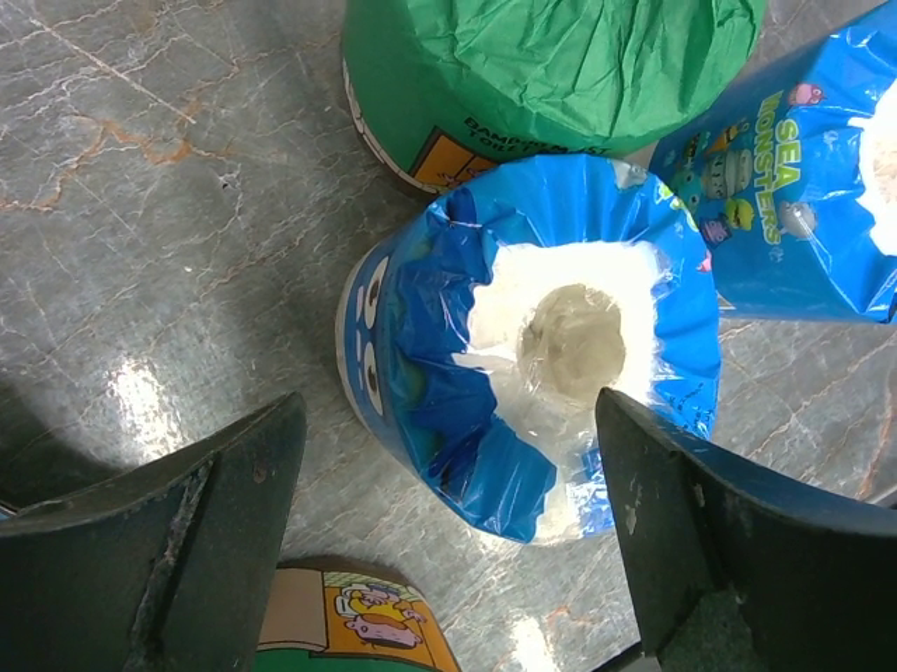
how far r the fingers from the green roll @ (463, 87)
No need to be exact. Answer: 8 centimetres
